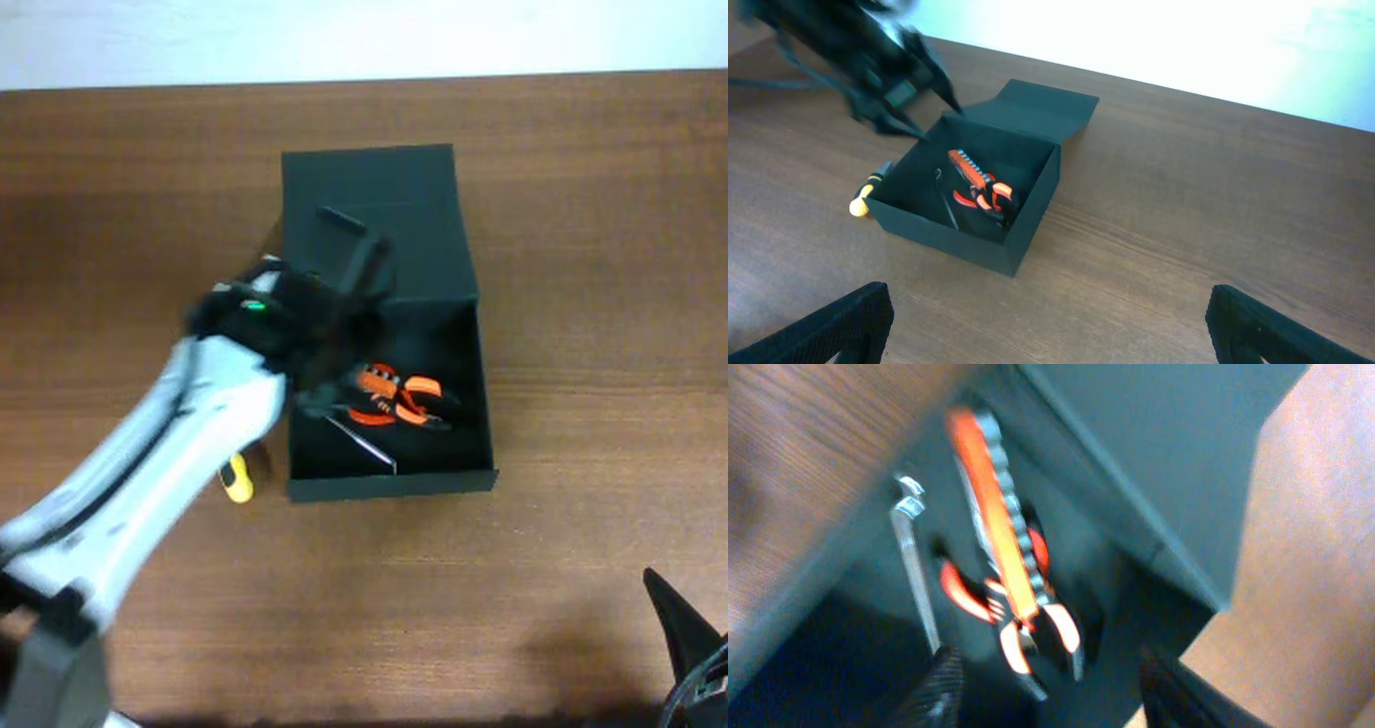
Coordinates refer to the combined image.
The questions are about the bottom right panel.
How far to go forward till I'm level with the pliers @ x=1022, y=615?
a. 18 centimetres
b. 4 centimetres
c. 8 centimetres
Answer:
c. 8 centimetres
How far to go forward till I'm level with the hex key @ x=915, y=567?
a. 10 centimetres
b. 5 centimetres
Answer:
a. 10 centimetres
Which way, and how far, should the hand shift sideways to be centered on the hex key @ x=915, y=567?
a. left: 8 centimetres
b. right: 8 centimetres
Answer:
a. left: 8 centimetres
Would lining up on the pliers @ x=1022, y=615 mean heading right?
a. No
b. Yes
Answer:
a. No
